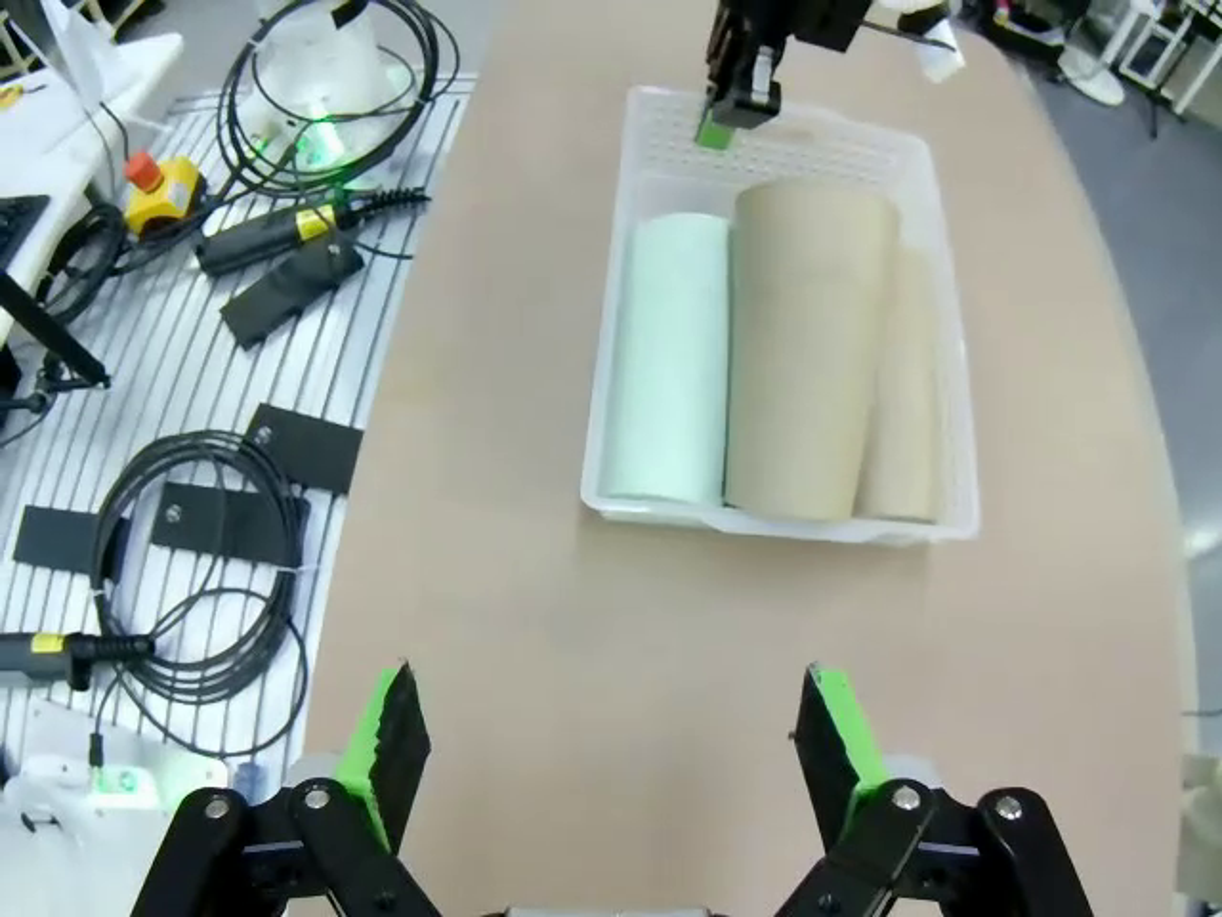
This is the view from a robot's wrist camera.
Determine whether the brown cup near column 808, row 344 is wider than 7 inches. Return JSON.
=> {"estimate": false}
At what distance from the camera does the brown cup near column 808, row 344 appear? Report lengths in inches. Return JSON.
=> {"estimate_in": 12.1}
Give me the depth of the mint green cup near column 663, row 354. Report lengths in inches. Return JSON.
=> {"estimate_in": 13.9}
